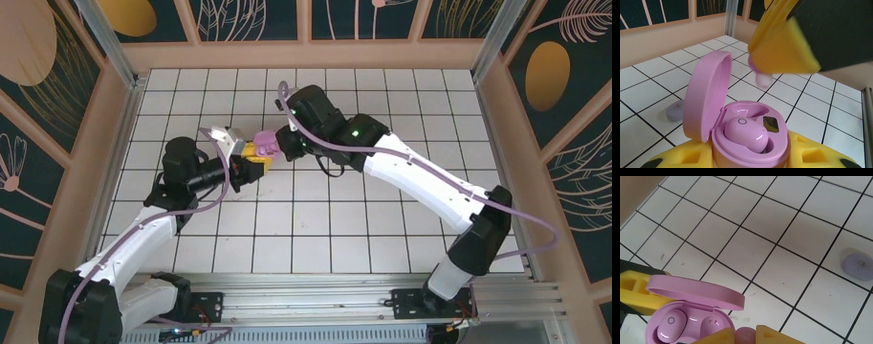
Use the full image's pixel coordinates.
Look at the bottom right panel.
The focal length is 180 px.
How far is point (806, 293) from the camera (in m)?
0.348
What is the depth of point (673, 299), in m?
0.125
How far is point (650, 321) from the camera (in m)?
0.117
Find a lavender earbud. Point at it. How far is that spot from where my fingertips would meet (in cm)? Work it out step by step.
Where the fingertips would meet: pixel (744, 337), depth ≈ 9.3 cm
Lavender earbud: pixel (859, 263), depth ≈ 32.2 cm
Ahead = object depth - fingertip depth = 32.2 - 9.3 = 22.9 cm
Right of the fingertips ≈ 21.3 cm
Down from the fingertips ≈ -4.7 cm
Total distance = √(ahead² + right² + down²) = √(22.9² + 21.3² + (-4.7)²) = 31.6 cm
